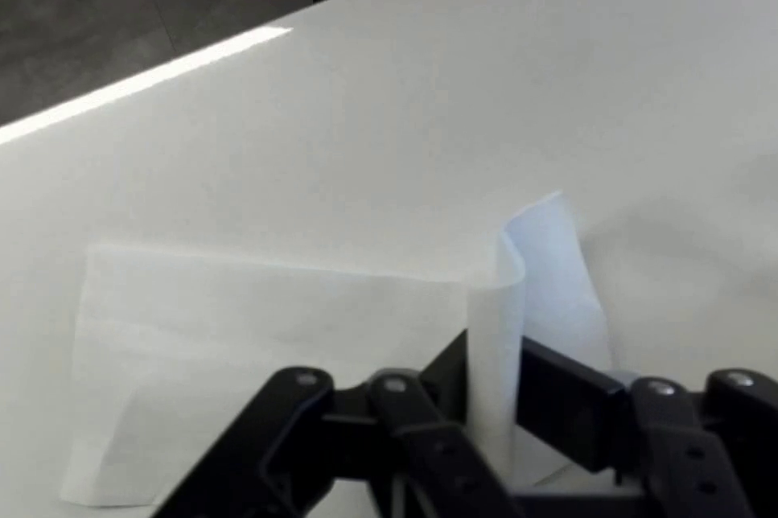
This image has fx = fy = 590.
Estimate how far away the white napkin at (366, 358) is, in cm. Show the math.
Actual size ≈ 17.3 cm
Endpoints: (73, 392), (607, 331)
Size in pixels = √((607 - 73)² + (392 - 331)²) = 537 px
Distance from the camera = focal length × actual size / size in pixels = 590 × 17.3 / 537 = 19.0 cm
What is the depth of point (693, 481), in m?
0.09
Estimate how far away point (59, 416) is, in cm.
19.3
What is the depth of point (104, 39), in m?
1.13
